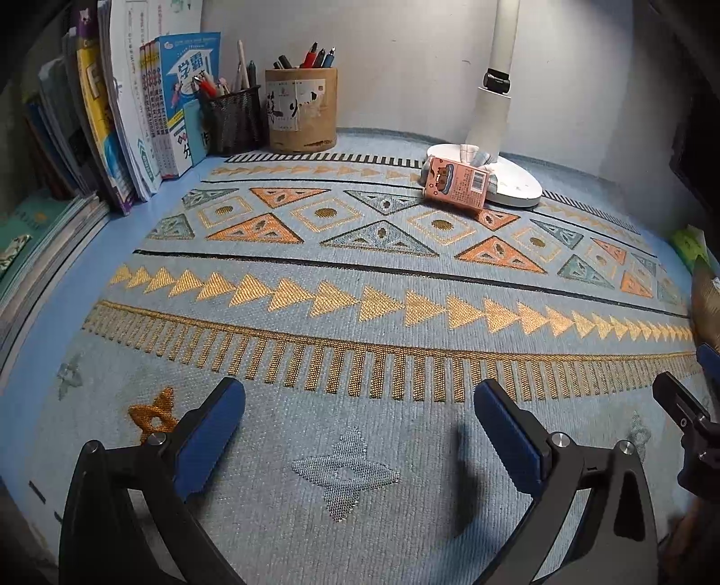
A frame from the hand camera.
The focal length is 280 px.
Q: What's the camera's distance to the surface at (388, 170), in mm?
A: Around 294 millimeters.
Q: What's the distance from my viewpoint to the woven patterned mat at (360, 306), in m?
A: Around 0.163 meters.
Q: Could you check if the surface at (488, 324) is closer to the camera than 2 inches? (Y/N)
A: N.
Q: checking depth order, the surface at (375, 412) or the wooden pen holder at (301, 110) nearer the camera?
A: The surface at (375, 412).
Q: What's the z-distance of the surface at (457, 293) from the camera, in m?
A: Around 0.174 meters.
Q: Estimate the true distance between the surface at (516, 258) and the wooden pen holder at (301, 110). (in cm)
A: Around 29.4 centimeters.
